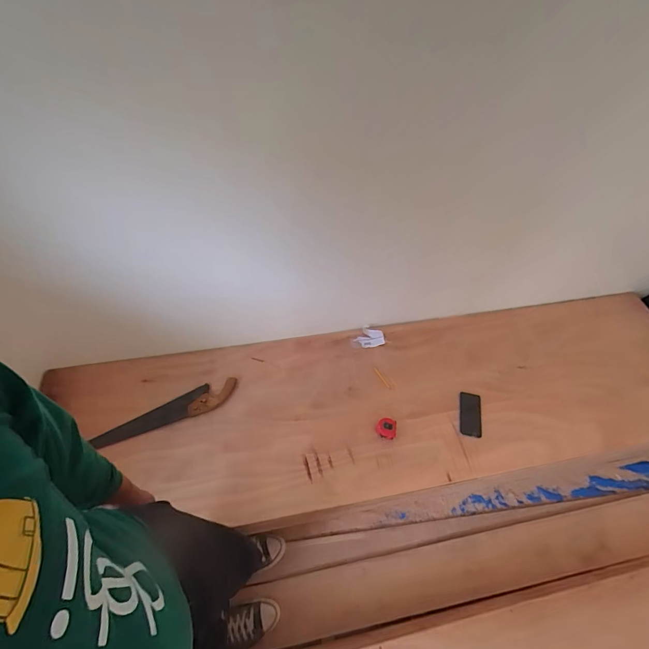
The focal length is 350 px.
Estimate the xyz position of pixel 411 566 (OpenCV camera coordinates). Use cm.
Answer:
(29.0, 81.1, 117.6)

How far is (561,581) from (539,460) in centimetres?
41.8

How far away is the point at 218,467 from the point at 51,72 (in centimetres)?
102.1

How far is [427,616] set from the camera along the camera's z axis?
1.10 meters

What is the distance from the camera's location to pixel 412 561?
118.4 centimetres

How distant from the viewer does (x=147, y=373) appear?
122.7 cm

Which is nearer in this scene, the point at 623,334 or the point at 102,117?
the point at 102,117

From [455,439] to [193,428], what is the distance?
0.85 m

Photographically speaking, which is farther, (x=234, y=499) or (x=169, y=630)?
(x=234, y=499)

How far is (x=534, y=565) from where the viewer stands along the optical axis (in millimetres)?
1174

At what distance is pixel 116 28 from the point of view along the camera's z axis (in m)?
0.20

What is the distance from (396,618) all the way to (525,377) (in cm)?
90.4

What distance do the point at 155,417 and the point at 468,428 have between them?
1.04 meters

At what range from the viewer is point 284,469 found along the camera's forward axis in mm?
1091

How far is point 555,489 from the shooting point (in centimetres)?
133.9

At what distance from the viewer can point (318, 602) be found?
44.46 inches

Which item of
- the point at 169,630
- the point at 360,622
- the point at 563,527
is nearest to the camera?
the point at 169,630

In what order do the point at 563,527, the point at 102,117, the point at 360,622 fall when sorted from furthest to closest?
the point at 563,527
the point at 360,622
the point at 102,117

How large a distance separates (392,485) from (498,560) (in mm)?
489

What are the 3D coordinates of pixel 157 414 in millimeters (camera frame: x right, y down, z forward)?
(-551, 295, 1157)

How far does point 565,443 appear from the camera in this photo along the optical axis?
1147mm

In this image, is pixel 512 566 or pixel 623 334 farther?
pixel 623 334

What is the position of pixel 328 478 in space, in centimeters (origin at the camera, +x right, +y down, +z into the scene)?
(1.4, 47.6, 108.7)
